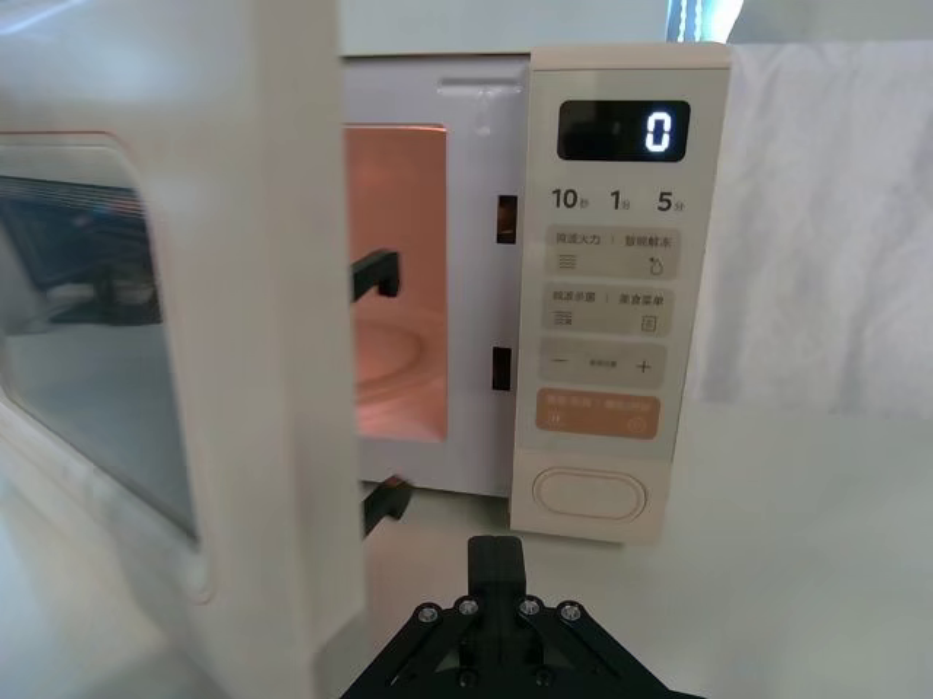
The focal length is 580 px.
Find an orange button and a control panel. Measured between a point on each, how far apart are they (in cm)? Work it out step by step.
Orange button: pixel (595, 415), depth ≈ 27.9 cm
Control panel: pixel (589, 494), depth ≈ 29.5 cm
Difference across the image ≈ 4.2 cm
Depth difference = 29.5 - 27.9 = 1.6 cm
Total distance = sqrt(difference across the image^2 + depth difference^2) = sqrt(4.2^2 + 1.6^2) = 4.5 cm
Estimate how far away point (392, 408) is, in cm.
37.9
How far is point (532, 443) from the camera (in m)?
0.290
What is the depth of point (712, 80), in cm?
22.2
